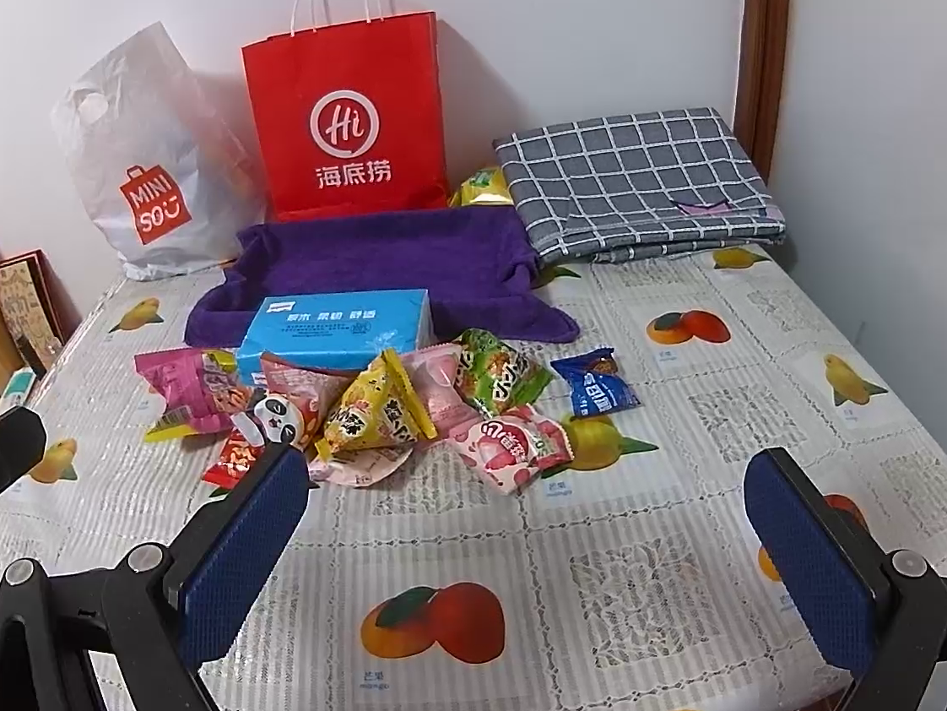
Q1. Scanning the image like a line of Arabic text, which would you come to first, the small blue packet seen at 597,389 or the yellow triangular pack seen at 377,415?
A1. the small blue packet

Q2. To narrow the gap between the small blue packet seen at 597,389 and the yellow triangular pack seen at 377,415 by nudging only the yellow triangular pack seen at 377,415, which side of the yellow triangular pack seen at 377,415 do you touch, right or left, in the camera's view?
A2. left

